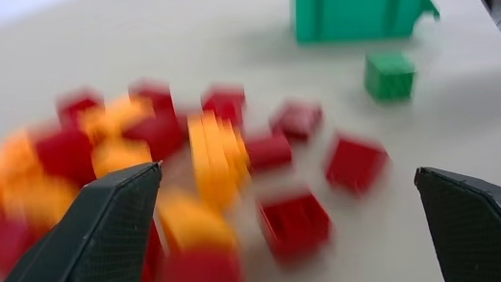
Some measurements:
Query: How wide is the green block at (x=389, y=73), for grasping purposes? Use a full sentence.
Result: Edge to edge, the green block at (x=389, y=73) spans 1.7 inches.
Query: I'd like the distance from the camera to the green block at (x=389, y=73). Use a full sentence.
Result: The camera depth at the green block at (x=389, y=73) is 12.4 inches.
